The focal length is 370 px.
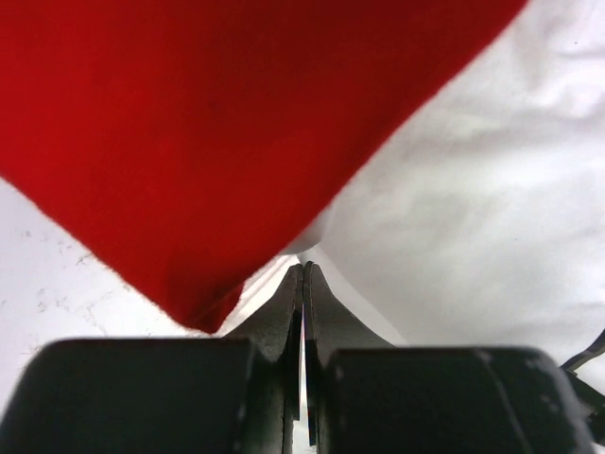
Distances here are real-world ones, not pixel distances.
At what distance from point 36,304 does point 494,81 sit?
30.3 cm

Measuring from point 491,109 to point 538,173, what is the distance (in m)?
0.046

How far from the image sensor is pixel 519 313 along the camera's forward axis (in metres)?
0.225

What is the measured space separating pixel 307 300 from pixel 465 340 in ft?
0.537

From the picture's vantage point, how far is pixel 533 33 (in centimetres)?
19.8

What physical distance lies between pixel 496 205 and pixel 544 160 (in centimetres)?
3.6

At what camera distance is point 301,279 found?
4.93 inches

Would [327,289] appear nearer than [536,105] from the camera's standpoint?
Yes

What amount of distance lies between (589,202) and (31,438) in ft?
0.862

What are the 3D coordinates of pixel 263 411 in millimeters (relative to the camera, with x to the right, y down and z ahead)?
(-6, 24, 47)

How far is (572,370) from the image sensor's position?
0.230 m

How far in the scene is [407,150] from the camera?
0.686 feet

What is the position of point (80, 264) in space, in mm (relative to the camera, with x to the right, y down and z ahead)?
(-139, 22, 224)

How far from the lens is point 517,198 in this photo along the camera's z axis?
0.213 metres

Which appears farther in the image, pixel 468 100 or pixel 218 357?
pixel 468 100

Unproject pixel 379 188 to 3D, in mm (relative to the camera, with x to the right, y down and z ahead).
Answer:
(41, -23, 213)

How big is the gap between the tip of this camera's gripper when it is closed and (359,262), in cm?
7.9

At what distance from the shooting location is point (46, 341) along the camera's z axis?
23.3 cm

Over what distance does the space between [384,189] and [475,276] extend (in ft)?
0.252

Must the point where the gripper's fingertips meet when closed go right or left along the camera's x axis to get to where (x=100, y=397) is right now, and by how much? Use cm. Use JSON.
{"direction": "left", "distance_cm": 1.6}

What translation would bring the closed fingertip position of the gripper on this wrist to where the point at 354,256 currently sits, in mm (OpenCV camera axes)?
(29, -2, 71)

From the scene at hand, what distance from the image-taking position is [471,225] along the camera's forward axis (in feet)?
0.708

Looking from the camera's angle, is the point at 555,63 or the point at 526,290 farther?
the point at 526,290

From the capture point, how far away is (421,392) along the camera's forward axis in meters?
0.032

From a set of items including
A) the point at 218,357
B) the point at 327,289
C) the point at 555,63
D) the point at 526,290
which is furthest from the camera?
the point at 526,290

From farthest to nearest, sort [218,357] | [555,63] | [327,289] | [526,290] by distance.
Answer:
1. [526,290]
2. [555,63]
3. [327,289]
4. [218,357]

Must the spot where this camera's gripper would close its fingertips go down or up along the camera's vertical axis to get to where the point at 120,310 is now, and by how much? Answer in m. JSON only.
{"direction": "down", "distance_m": 0.032}
